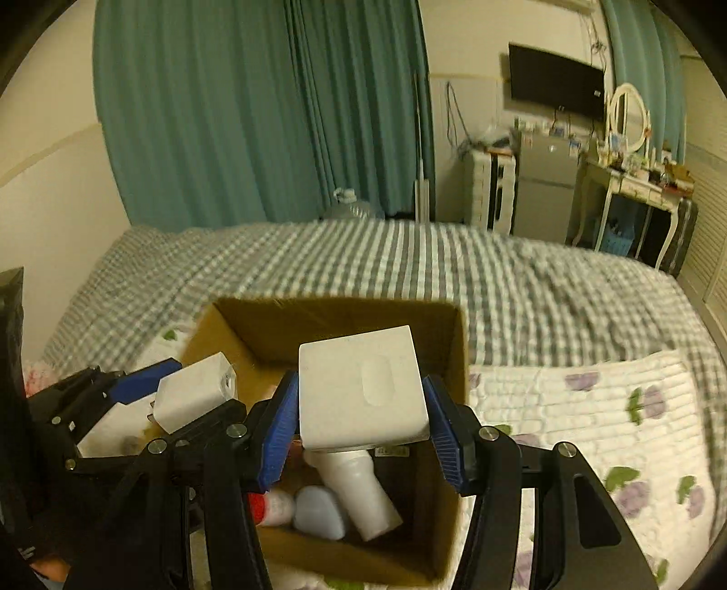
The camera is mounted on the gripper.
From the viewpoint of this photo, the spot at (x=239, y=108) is 111.7 centimetres away.
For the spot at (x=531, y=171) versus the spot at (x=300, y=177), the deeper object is the spot at (x=300, y=177).
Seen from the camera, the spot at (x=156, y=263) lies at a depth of 51.0 centimetres.
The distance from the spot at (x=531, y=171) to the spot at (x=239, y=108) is 167.8 centimetres.
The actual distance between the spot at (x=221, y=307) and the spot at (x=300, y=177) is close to 190.6 centimetres.
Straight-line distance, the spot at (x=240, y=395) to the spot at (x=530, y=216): 179.8 centimetres.
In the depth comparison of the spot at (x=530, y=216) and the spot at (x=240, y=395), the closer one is the spot at (x=240, y=395).
